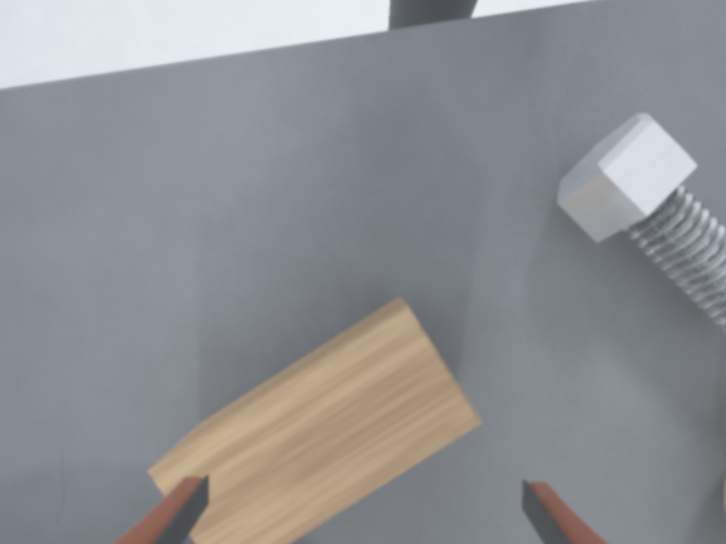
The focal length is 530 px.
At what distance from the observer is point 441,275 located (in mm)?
169

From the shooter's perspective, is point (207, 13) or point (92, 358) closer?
point (92, 358)

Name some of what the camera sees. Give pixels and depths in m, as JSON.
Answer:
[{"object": "block", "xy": [318, 438], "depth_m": 0.130}, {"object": "bolt", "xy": [673, 228], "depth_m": 0.144}]

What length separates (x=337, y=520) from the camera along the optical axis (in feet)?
0.560

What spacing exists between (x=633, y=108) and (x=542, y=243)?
5.1cm

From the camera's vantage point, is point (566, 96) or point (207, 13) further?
point (207, 13)

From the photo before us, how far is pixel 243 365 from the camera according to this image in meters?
0.170

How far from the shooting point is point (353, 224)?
0.169 metres

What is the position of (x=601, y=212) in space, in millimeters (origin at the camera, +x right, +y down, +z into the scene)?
(65, -16, 145)

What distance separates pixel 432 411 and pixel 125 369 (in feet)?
0.337

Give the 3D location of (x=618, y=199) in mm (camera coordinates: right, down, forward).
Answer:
(67, -19, 139)

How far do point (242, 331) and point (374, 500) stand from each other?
2.73 inches

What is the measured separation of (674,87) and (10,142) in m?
0.211

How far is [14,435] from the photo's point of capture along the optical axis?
0.172 meters

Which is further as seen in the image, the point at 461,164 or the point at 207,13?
the point at 207,13

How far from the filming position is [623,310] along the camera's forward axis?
16.8 centimetres

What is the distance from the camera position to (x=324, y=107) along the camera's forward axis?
0.169m

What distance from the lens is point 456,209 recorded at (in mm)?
168
